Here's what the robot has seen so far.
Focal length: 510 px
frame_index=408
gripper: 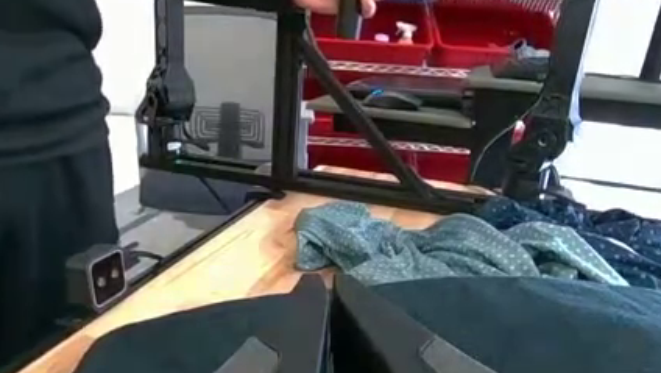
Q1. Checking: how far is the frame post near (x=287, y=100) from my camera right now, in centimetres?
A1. 77.3 cm

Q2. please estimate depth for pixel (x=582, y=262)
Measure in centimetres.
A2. 41.7 cm

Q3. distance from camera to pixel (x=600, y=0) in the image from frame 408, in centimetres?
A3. 62.9 cm

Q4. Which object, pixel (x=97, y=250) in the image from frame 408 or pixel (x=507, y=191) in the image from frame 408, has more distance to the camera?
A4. pixel (x=507, y=191) in the image from frame 408

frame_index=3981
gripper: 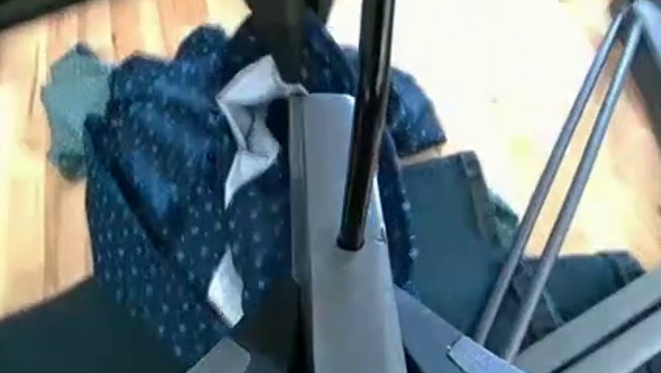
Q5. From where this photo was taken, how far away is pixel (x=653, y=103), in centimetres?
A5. 46.0 cm

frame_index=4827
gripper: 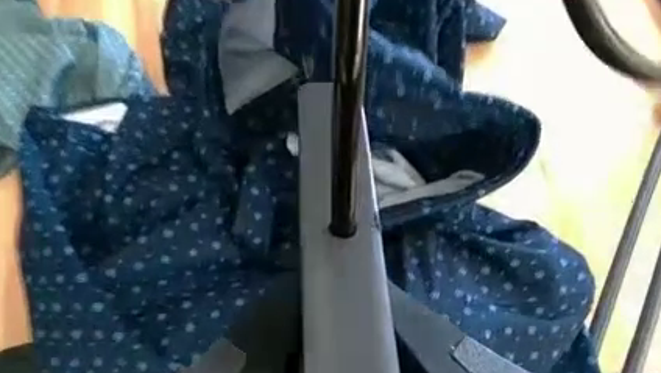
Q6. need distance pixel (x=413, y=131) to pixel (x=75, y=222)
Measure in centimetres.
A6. 21.0 cm

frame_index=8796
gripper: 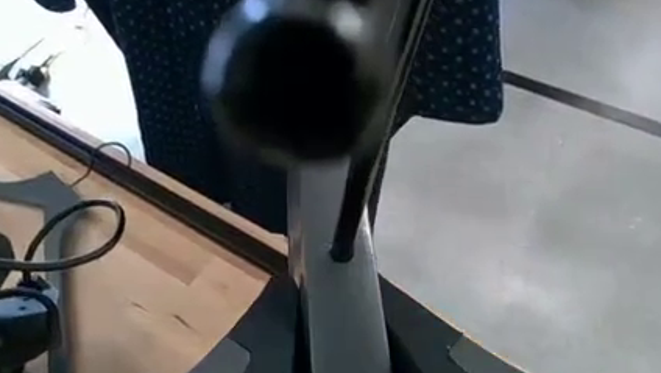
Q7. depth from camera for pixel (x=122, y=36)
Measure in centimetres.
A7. 58.3 cm

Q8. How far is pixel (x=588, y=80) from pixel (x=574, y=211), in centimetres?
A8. 63.0 cm

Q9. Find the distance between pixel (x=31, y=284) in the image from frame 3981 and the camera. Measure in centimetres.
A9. 45.7 cm

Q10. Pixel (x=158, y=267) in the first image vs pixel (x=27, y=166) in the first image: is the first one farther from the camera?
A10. yes

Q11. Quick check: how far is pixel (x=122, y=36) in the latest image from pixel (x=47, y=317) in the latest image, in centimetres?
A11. 35.7 cm

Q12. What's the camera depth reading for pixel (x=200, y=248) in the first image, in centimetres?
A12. 55.4 cm

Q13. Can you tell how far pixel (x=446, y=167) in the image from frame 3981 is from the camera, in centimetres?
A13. 39.8 cm

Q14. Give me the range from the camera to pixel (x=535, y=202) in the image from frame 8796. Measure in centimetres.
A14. 159.8 cm

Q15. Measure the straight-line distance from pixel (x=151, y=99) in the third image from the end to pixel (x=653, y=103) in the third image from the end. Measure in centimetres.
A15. 43.4 cm

